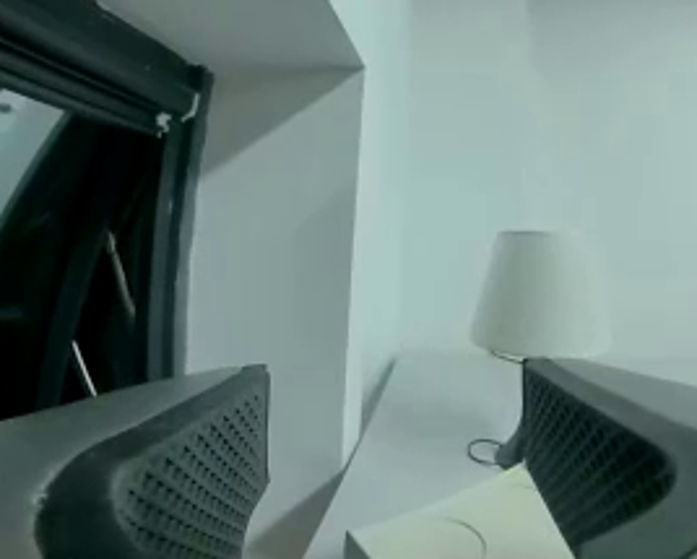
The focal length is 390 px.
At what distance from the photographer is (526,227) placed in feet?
3.48

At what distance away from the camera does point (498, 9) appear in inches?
38.49

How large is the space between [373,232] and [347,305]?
16.9 centimetres

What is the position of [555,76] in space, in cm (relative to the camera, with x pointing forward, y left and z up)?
(109.0, -70.7, 65.4)

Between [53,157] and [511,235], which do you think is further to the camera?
[53,157]

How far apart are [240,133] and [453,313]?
2.631 feet

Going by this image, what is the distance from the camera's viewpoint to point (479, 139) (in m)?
1.06

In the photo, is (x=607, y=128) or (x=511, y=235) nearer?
(x=511, y=235)

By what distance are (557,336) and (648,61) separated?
1221 millimetres

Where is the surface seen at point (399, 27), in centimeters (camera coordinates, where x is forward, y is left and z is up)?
(80.2, -11.8, 60.0)

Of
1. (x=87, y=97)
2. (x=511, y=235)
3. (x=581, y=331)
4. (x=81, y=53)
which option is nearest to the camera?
(x=81, y=53)

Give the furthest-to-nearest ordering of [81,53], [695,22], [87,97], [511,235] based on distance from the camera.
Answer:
[695,22], [511,235], [87,97], [81,53]

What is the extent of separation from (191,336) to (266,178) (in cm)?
29.4

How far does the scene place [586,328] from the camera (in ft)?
1.59

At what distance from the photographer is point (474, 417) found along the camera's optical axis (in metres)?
0.75

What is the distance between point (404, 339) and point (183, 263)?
729mm

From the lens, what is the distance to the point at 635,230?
107.8 centimetres

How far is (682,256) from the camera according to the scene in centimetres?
104.3

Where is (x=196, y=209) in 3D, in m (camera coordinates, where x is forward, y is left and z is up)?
(0.631, 0.254, 0.107)

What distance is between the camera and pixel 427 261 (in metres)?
1.14

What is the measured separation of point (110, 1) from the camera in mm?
356

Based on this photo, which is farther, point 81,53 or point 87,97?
point 87,97

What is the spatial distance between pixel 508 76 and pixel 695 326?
3.391 feet
